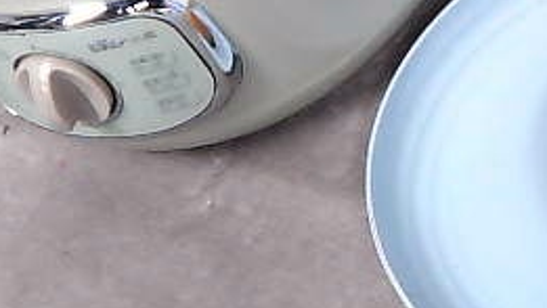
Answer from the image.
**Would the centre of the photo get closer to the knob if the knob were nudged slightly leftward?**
no

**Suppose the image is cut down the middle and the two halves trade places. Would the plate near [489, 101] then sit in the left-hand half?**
yes

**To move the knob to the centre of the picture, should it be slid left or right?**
right

